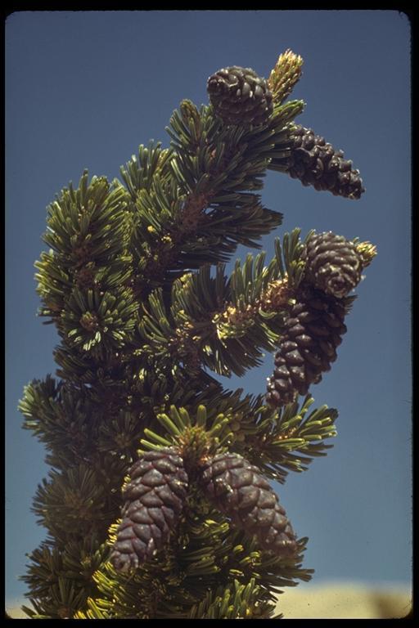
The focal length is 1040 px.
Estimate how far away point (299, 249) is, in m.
0.670
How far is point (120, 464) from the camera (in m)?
0.693
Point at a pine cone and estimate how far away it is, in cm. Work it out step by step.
Pixel: (150, 506)
Edges: (125, 570), (173, 447)
Span in pixels = √((173 - 125)² + (570 - 447)²) = 132 px
Actual span ≈ 7.5 cm
Distance = focal length × actual span / span in pixels = 1040 × 7.5 / 132 = 59.1 cm
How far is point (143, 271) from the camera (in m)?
0.735
